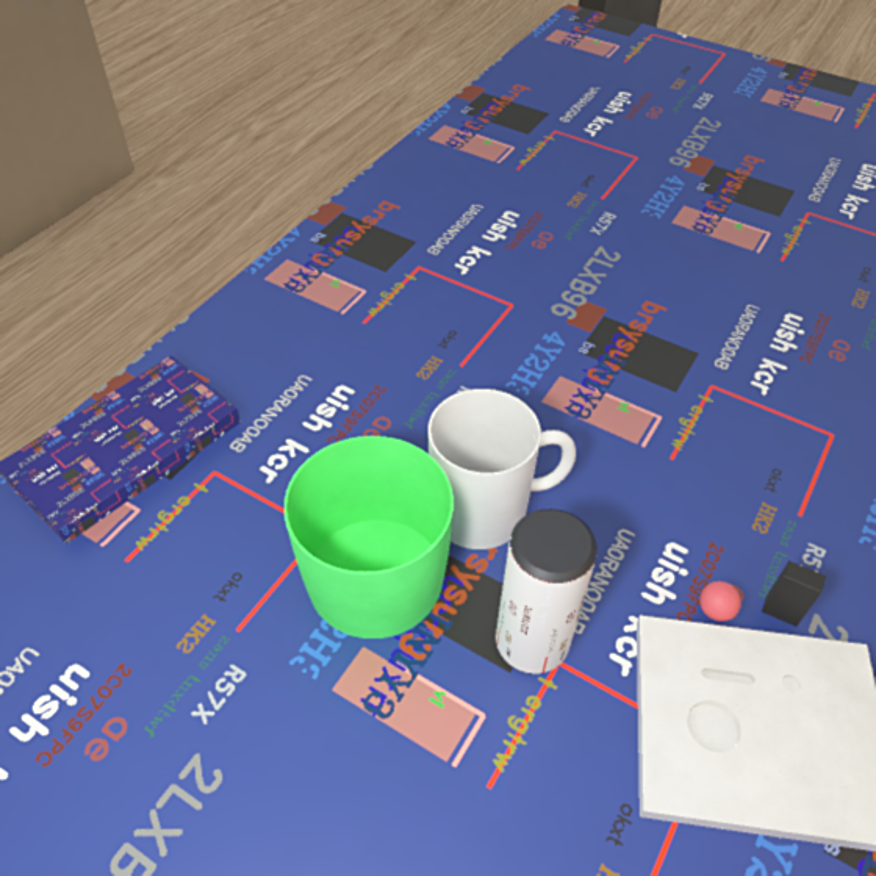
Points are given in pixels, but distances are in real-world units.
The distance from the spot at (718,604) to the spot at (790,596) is 5 cm.
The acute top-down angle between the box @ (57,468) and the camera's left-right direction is 47 deg.
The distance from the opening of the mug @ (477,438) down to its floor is 9 cm.
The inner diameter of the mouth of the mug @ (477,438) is 8 cm.
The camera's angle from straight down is 40 deg.
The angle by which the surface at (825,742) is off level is 0 deg.
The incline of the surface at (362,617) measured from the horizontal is 86 deg.
